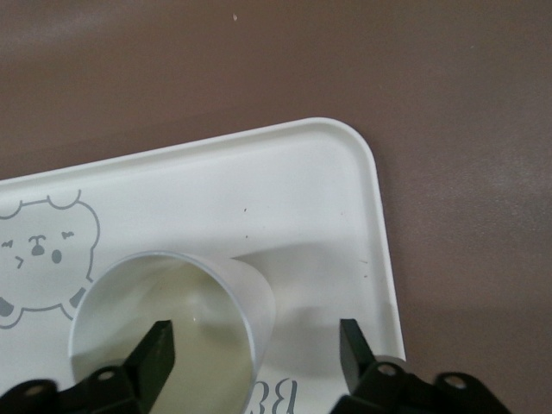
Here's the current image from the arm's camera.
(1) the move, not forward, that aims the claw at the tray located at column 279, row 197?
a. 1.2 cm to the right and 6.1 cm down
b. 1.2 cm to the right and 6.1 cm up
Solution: b. 1.2 cm to the right and 6.1 cm up
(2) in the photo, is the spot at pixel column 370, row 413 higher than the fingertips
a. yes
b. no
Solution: b. no
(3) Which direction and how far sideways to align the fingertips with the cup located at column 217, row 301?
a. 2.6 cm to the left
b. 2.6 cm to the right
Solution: a. 2.6 cm to the left
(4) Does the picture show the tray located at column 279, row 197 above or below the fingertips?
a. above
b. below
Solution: a. above
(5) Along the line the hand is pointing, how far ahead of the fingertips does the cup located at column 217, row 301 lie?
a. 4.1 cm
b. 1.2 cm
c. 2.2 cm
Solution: a. 4.1 cm
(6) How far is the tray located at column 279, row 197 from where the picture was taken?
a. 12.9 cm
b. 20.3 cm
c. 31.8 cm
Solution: b. 20.3 cm
